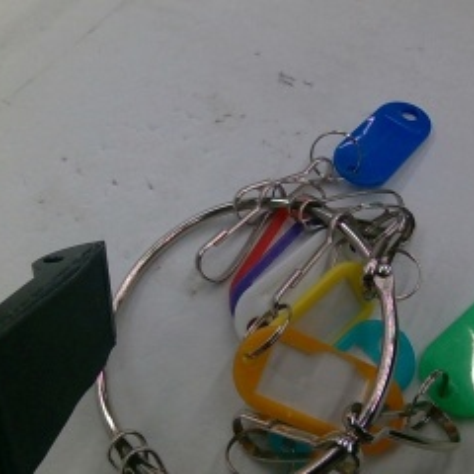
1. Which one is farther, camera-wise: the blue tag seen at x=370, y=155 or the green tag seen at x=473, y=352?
The blue tag.
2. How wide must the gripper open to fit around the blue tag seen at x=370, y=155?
21 millimetres.
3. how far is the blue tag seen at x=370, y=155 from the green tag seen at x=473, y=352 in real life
73 millimetres.
